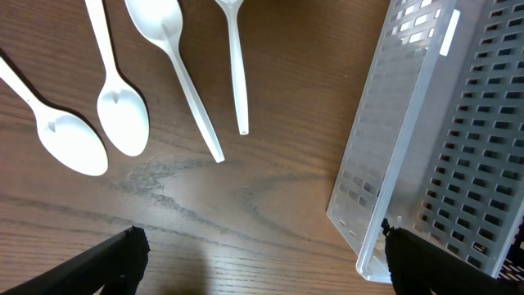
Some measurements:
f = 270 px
Distance between end-effector fingertips and the white container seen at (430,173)?
~26.8 cm
